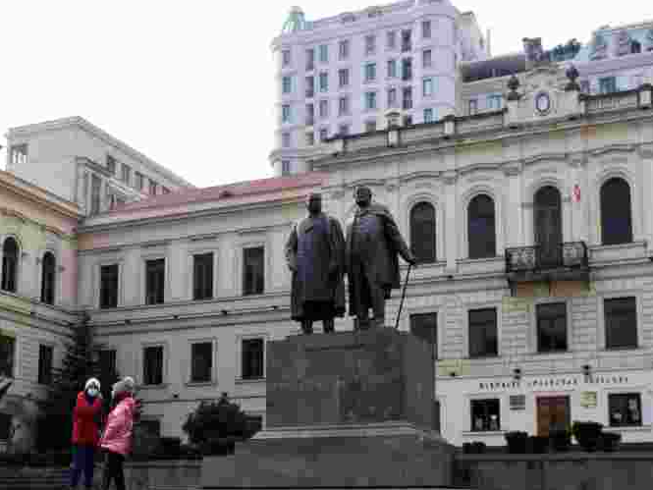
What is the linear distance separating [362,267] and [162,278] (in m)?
33.5

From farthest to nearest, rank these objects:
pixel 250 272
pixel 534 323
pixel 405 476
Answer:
pixel 250 272 → pixel 534 323 → pixel 405 476

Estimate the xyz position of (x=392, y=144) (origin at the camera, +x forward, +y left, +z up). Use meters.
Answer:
(42.86, -2.42, 3.69)

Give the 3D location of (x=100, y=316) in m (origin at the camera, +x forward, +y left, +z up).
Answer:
(48.78, 9.56, -3.03)

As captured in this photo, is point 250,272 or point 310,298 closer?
point 310,298

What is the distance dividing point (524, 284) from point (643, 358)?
463 centimetres

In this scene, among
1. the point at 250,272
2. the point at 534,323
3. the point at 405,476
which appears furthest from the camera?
the point at 250,272

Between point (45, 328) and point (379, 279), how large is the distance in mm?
33936

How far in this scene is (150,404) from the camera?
46.8m

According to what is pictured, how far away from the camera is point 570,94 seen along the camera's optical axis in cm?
4034

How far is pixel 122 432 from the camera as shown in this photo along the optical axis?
14039mm

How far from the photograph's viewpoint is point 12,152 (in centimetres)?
6377

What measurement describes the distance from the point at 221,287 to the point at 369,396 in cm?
3232

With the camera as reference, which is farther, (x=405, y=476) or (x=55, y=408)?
(x=55, y=408)

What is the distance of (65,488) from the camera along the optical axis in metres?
25.2

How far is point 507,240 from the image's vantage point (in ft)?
133

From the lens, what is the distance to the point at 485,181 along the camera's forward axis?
41.3 metres

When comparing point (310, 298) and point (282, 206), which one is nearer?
point (310, 298)

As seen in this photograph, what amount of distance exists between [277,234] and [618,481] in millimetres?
30465

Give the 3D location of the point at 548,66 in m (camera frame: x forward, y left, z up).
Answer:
(40.88, -7.74, 6.24)

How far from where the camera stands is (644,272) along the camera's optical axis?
38268 mm

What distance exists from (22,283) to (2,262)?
1392mm

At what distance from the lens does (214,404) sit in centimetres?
3861
